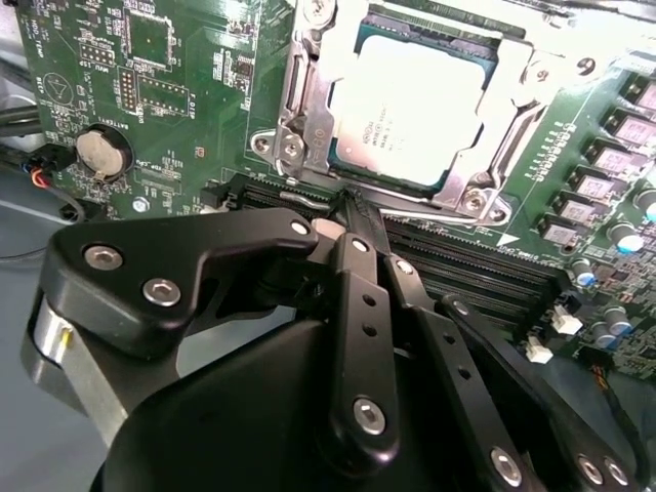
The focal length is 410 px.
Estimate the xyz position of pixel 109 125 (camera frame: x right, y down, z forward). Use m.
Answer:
(-0.090, -0.049, 0.167)

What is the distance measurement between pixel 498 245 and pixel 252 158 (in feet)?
0.349

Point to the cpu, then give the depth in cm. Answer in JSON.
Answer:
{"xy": [420, 108], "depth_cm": 13.2}

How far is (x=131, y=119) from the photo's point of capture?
0.535ft

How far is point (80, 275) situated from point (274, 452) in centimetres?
4.3

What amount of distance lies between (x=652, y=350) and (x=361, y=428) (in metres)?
0.188

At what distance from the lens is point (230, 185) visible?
0.162 m

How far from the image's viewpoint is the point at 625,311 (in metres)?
0.173

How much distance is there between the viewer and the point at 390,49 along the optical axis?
0.405ft

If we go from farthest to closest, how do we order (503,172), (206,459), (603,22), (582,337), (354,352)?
(582,337) → (503,172) → (603,22) → (354,352) → (206,459)

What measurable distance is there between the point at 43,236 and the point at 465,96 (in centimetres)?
18.9

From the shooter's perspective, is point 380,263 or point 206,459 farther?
point 380,263

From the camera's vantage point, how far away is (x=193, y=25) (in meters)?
0.137

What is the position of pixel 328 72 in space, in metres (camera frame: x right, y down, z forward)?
(0.001, -0.055, 0.132)

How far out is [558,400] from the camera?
0.095m

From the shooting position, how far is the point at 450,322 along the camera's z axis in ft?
0.343

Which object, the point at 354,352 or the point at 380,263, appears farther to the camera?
the point at 380,263

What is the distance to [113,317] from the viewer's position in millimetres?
68
